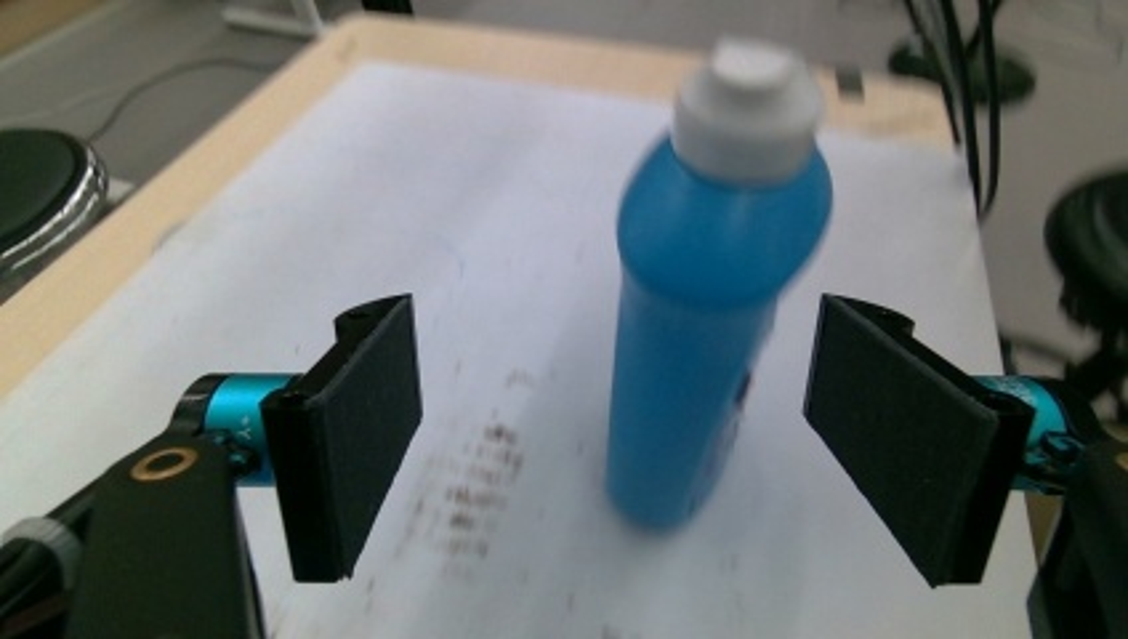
Which is safer from a crop that removes the bottom part of the photo, the white cap located at (x=748, y=99) or the bottle located at (x=727, y=201)?
(1) the white cap
(2) the bottle
-> 1
If the camera panned right, would the white cap located at (x=748, y=99)'s distance from the centre of the view grow?
(1) no
(2) yes
-> 1
